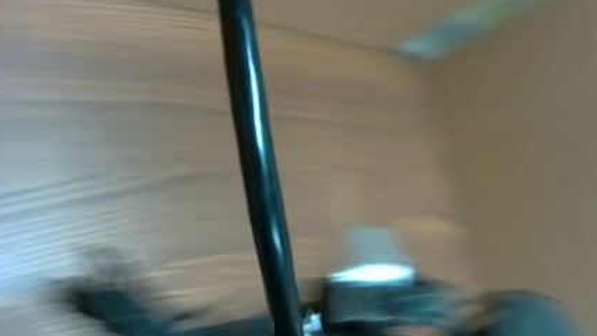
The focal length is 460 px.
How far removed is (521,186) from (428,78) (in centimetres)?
32.5

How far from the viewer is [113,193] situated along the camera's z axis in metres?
0.55

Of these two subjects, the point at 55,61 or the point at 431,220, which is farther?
the point at 431,220

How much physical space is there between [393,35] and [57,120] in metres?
0.70

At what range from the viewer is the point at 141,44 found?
64.6cm

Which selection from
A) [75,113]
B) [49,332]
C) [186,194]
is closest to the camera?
[49,332]

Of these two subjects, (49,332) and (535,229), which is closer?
(49,332)

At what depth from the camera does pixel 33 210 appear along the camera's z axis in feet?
1.61

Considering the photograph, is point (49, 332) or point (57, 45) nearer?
point (49, 332)

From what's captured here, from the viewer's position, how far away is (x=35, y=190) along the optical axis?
1.635 feet

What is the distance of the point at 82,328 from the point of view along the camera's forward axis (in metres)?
0.48

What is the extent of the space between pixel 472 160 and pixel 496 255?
0.21m

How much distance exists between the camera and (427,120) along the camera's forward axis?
3.549 feet

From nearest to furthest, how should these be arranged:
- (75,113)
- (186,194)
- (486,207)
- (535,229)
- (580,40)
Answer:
(75,113)
(186,194)
(580,40)
(535,229)
(486,207)

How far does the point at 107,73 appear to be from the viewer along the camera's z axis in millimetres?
598

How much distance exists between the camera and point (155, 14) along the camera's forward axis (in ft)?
2.22

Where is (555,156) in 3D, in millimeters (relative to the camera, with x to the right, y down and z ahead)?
(498, -21, 883)

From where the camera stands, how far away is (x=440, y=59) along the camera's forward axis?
1.06 m

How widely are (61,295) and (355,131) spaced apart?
1.944ft

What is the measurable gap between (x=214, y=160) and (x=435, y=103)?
23.95 inches

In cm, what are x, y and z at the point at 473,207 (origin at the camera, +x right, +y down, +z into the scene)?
(38.5, 8.7, 100.0)

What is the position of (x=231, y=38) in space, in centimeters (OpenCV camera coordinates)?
(-1.2, -2.3, 8.2)

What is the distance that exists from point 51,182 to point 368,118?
0.61m
